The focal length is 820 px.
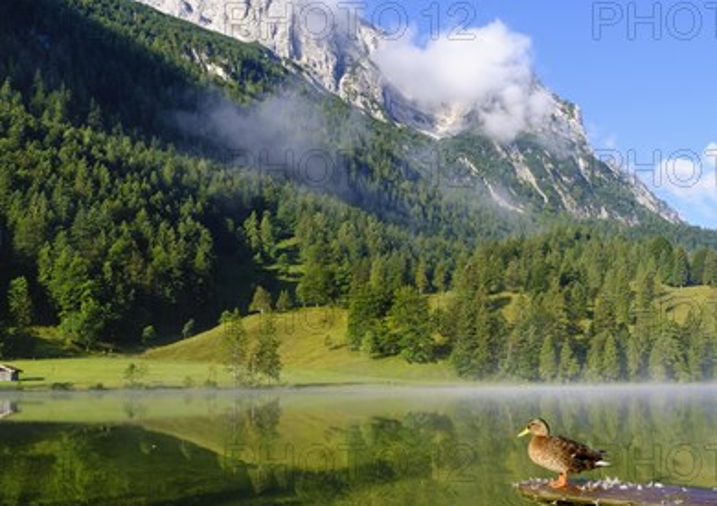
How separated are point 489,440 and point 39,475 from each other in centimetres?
2386

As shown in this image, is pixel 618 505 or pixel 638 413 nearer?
pixel 618 505

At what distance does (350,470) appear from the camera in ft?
110

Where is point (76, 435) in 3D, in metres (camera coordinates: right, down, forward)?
(-16.74, 10.85, 49.96)

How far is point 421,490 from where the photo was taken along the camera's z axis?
28.6 meters

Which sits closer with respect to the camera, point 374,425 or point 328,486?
point 328,486

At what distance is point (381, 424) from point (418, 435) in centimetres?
838

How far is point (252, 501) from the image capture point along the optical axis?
88.0 feet

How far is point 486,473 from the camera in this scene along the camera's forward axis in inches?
1280

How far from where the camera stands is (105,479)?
32.0 metres

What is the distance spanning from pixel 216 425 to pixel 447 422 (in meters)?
16.5

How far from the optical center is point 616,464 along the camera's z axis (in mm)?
34736

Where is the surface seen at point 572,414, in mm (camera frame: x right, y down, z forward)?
(17487, 13231, 66090)

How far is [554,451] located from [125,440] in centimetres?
2913

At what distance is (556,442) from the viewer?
25477 millimetres

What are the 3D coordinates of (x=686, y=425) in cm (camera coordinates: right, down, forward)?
(2278, 1203, 5581)

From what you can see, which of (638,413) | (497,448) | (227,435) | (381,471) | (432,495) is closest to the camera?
(432,495)

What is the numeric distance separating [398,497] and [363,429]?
84.1 feet

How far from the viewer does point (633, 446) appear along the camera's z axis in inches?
1658

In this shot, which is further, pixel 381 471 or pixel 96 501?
pixel 381 471

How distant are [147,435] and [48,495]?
2257 centimetres

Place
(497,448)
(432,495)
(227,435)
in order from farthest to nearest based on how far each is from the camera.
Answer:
(227,435)
(497,448)
(432,495)

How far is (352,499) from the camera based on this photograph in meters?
27.0
